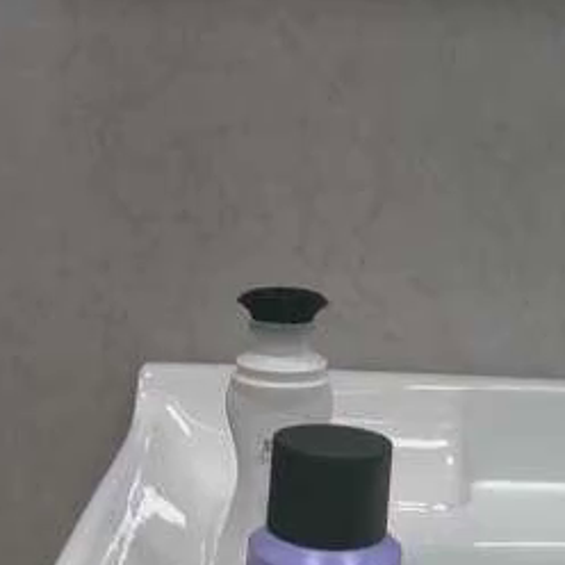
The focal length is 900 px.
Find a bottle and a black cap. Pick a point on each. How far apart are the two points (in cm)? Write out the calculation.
Bottle: at (279, 386), depth ≈ 34.6 cm
Black cap: at (269, 301), depth ≈ 34.9 cm
Gap across the image ≈ 3.3 cm
Depth gap = 34.9 - 34.6 = 0.3 cm
Distance = √(gap across the image² + depth gap²) = √(3.3² + 0.3²) = 3.3 cm
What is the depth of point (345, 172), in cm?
57.9
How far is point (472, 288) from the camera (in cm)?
60.0
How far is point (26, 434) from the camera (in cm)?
61.3
